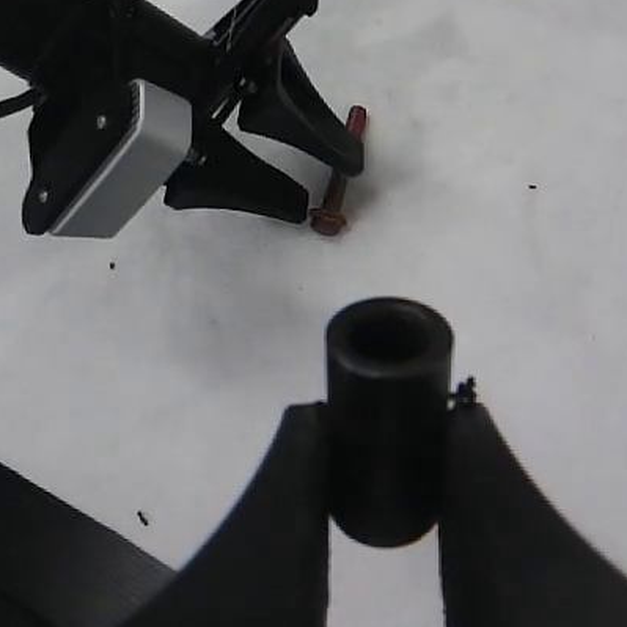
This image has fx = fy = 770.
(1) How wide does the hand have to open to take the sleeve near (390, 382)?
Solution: Something like 1.6 cm.
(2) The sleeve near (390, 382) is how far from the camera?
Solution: That's 9.7 cm.
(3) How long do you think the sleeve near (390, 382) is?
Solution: It's about 3.5 cm long.
